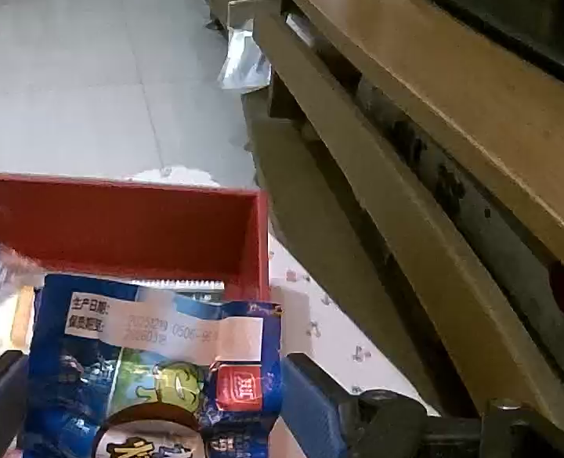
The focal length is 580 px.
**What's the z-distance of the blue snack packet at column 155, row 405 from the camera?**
Approx. 12.9 cm

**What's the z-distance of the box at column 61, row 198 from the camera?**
Approx. 33.8 cm

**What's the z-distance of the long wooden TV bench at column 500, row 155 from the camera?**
Approx. 32.3 cm

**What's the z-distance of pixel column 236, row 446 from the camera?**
Approx. 13.7 cm

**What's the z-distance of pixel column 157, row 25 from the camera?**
Approx. 157.4 cm

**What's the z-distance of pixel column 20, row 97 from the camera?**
Approx. 115.9 cm

